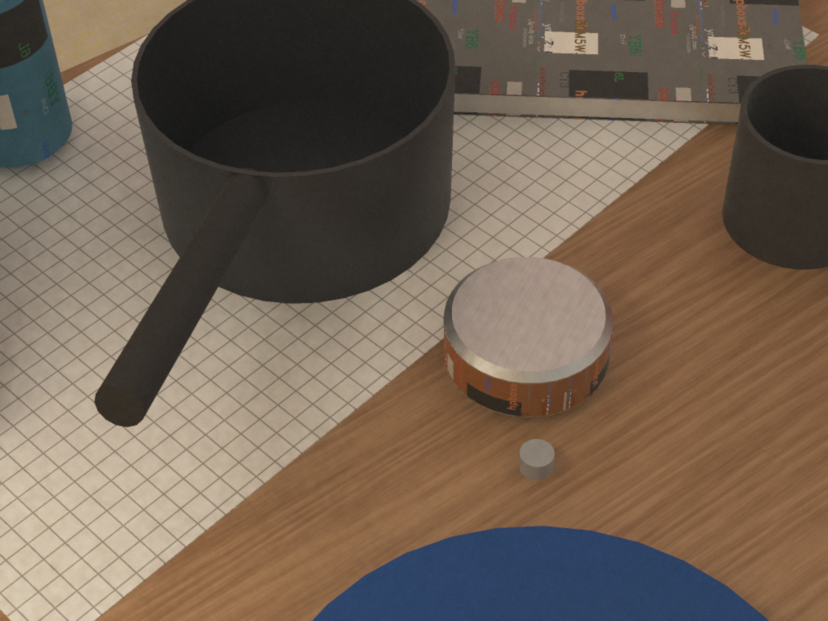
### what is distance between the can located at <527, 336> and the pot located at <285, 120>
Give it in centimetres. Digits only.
24.3

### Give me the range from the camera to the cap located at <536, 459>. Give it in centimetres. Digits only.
74.8

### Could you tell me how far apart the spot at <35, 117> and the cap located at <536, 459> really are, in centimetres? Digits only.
35.4

